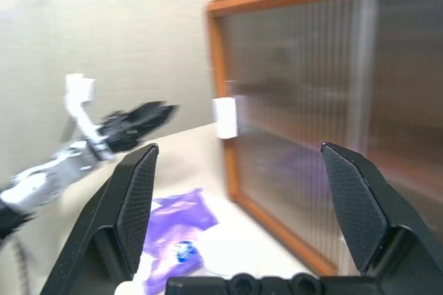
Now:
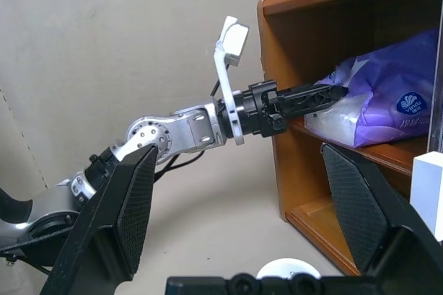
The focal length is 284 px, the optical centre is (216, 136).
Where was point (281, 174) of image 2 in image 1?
[228, 159]
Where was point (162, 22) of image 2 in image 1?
[117, 14]
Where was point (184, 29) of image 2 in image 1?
[139, 22]
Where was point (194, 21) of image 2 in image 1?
[149, 15]
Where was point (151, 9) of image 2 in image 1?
[104, 0]
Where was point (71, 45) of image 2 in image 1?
[18, 32]
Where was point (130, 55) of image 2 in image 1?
[83, 45]
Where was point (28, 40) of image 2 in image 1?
out of view
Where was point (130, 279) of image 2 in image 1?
on the gripper
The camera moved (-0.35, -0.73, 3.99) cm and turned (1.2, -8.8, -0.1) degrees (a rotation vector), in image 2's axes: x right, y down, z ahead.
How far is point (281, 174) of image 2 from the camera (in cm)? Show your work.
In image 1: (228, 159)
Lens distortion: small
With the camera's turn undone = (228, 159) rotated by (-1.2, 8.8, 0.1) degrees = (272, 166)
Parallax in x = 272 - 281 = -9 px, too small to triangulate
Estimated depth: about 37.3 cm
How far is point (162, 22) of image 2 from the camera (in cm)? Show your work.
In image 1: (117, 14)
Lens distortion: small
With the camera's turn undone = (117, 14) rotated by (-1.2, 8.8, 0.1) degrees = (165, 26)
Parallax in y = 26 - 22 = 4 px, too small to triangulate
Estimated depth: about 78.8 cm
